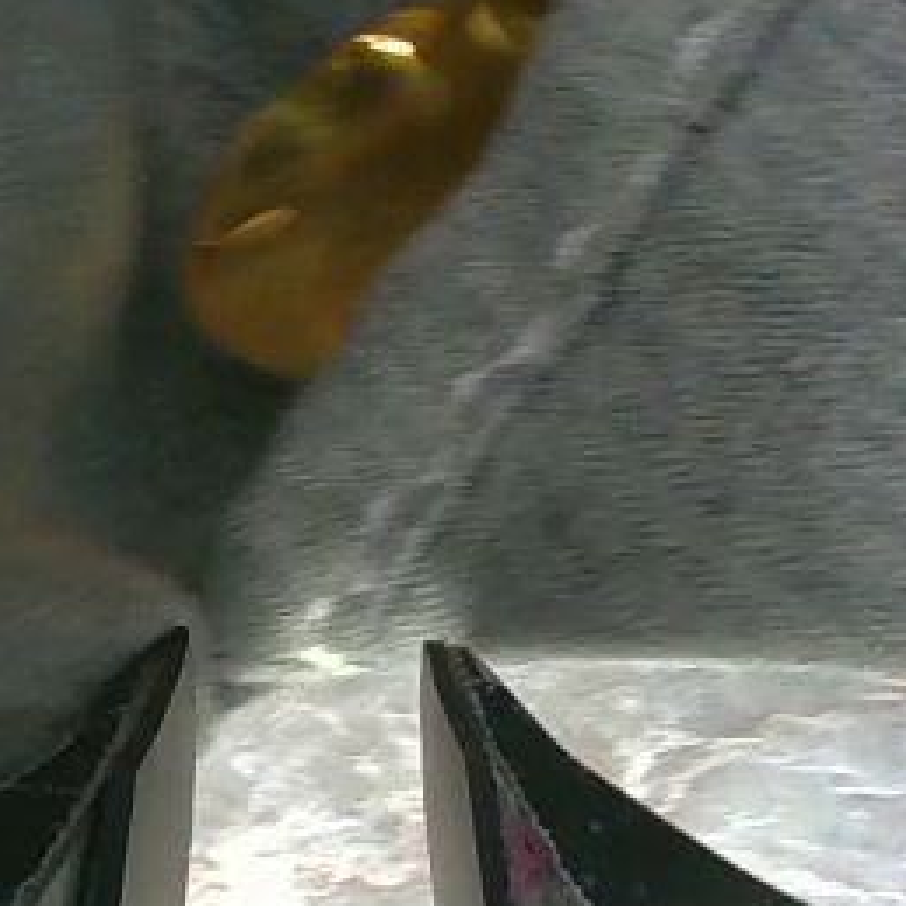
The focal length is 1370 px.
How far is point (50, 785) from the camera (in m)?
0.102
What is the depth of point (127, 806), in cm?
9.8
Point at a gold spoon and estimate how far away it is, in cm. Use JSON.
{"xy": [351, 159], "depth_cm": 15.8}
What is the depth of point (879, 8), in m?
0.127
